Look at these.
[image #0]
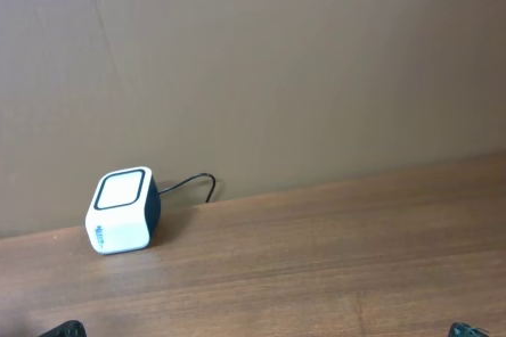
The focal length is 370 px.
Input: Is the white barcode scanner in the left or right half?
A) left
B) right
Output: A)
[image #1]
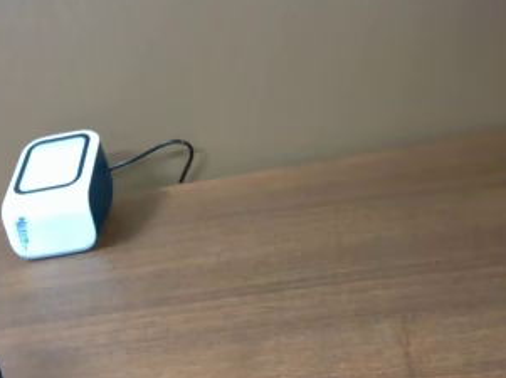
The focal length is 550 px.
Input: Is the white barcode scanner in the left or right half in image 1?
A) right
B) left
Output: B)
